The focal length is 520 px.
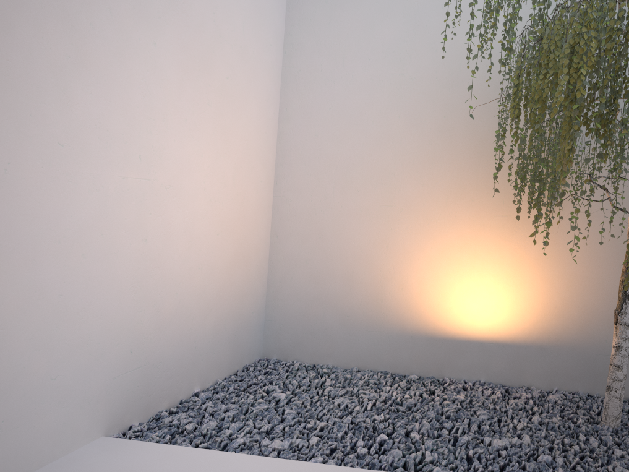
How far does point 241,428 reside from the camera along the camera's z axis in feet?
8.78

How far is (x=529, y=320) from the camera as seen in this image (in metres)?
3.25

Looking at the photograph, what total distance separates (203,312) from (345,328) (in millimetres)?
983

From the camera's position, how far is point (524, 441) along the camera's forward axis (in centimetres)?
241

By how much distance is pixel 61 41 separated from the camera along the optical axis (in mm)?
2222

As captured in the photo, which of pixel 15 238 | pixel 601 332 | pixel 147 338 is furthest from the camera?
pixel 601 332

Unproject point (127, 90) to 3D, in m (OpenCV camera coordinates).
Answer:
(-0.76, -0.60, 2.53)

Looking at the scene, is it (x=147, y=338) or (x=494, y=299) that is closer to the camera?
(x=147, y=338)

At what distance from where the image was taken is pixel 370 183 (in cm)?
363

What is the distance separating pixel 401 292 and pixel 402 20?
71.7 inches

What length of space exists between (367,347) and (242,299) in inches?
35.2

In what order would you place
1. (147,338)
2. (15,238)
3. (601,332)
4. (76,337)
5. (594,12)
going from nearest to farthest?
(594,12) → (15,238) → (76,337) → (147,338) → (601,332)

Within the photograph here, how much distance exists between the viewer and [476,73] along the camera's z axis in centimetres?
336

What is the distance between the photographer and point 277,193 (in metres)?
3.86

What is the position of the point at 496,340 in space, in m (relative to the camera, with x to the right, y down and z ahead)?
(1.22, 0.71, 3.32)

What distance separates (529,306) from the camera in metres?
3.24

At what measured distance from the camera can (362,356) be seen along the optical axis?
3.66 meters

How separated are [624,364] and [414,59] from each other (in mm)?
2371

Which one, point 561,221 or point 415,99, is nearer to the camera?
point 561,221

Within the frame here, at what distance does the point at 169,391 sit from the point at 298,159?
1.69m

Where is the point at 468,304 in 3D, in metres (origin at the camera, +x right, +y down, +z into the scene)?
(1.02, 0.46, 3.39)

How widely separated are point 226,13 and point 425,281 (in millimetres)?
1962

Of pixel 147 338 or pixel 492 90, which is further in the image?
pixel 492 90
